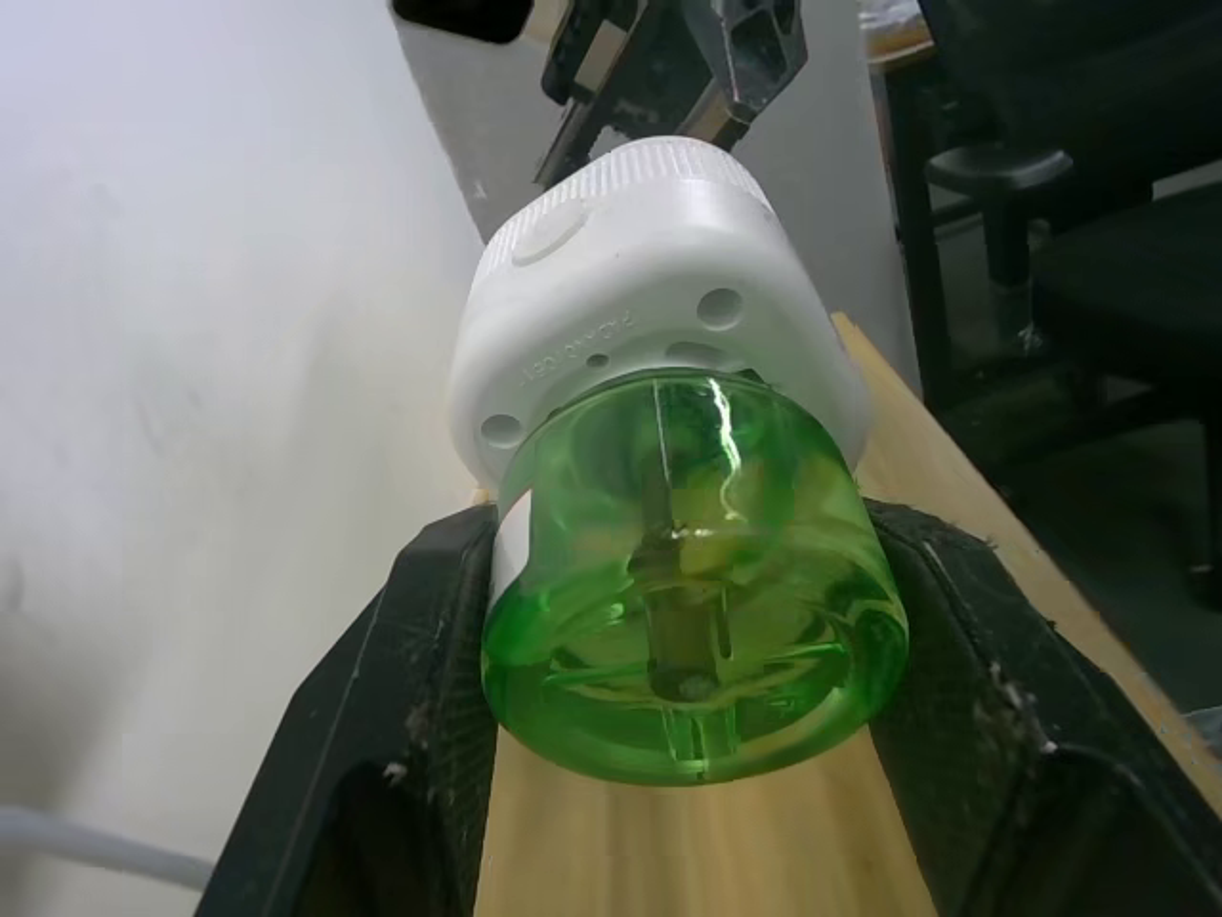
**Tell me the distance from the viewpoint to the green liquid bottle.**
2.9 inches

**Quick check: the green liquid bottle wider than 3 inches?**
no

